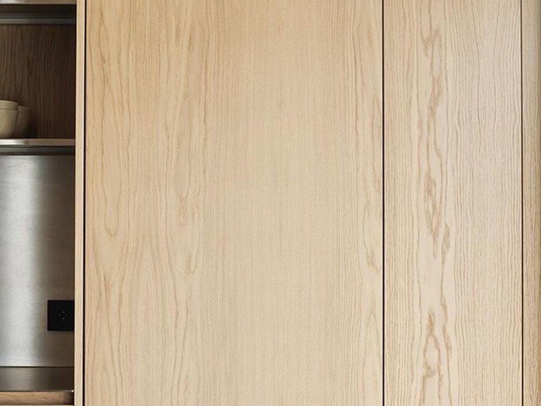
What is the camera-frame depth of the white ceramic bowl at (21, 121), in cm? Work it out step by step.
Edges: (25, 106), (19, 138)
True span parallel to the image plane ≈ 8.8 cm
Span in pixels = √((25 - 19)² + (138 - 106)²) = 33 px
Focal length ≈ 950 px
Depth = focal length × true span / span in pixels = 950 × 8.8 / 33 = 253.3 cm
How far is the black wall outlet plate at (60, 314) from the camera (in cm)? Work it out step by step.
Edges: (60, 299), (60, 332)
True span parallel to the image plane ≈ 9.8 cm
Span in pixels = 332 - 299 = 33 px
Depth = focal length × true span / span in pixels = 950 × 9.8 / 33 = 282.1 cm
